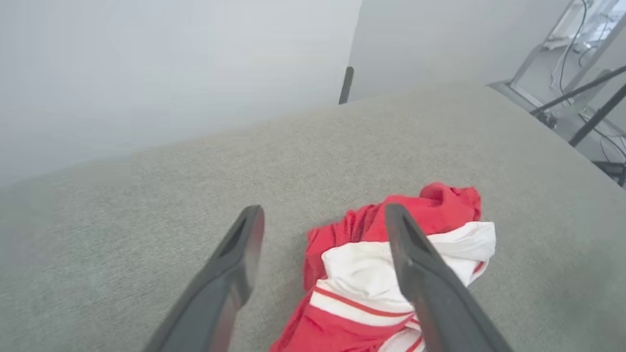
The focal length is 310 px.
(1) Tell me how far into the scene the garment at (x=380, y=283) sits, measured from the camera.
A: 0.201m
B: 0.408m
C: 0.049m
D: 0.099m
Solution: A
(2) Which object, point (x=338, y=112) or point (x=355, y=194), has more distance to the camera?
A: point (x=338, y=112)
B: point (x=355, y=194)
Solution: A
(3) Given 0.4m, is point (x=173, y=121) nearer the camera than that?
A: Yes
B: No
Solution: B
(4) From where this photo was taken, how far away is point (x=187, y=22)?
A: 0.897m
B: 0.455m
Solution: B
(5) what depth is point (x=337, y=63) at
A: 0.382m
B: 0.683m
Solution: B
